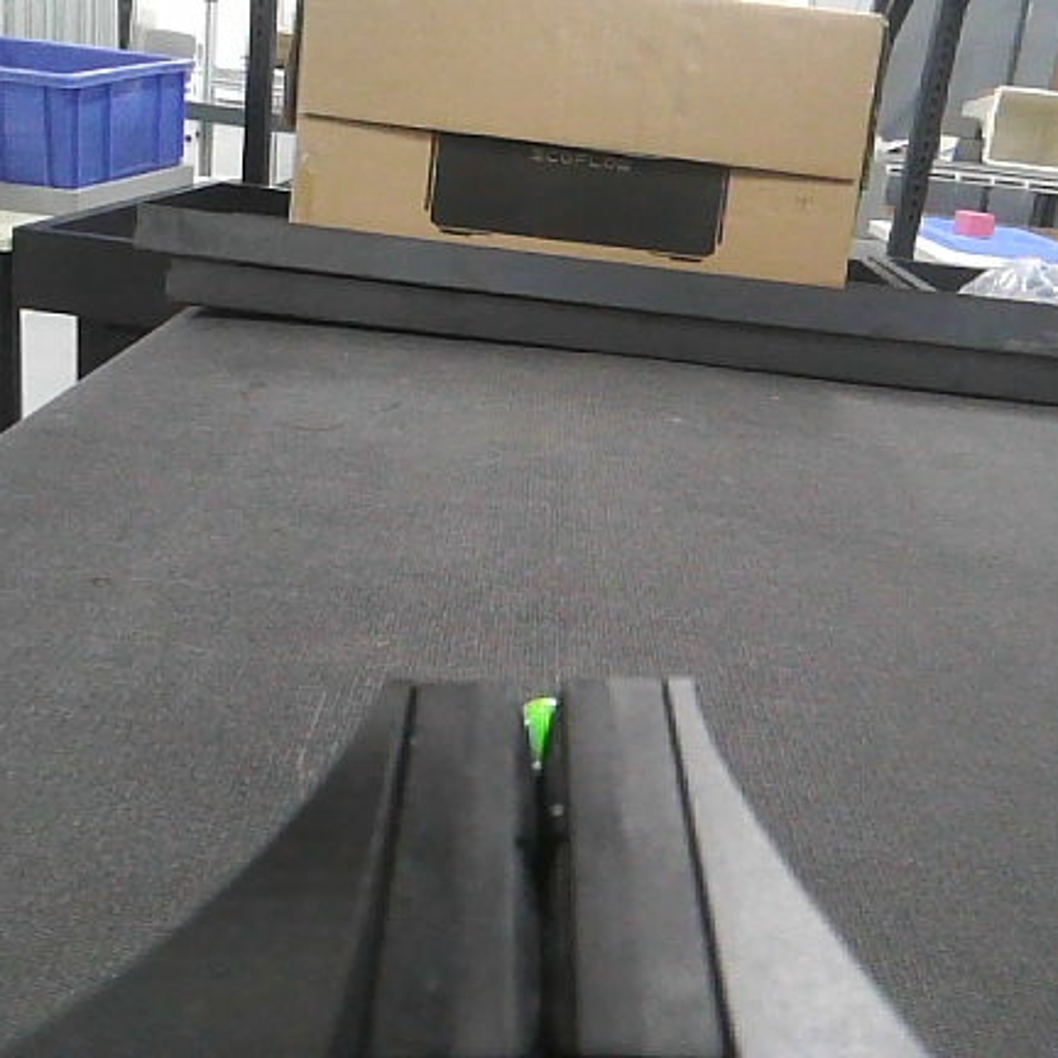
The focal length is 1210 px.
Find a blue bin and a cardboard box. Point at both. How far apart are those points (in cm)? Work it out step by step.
Blue bin: pixel (50, 113), depth ≈ 145.5 cm
Cardboard box: pixel (476, 104), depth ≈ 94.0 cm
Difference in the image plane ≈ 53.6 cm
Depth difference = 145.5 − 94.0 = 51.5 cm
Distance = √(difference in the image plane² + depth difference²) = √(53.6² + 51.5²) = 74.3 cm
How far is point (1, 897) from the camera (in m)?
0.331
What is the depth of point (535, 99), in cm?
93.9
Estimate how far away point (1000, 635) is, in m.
0.555
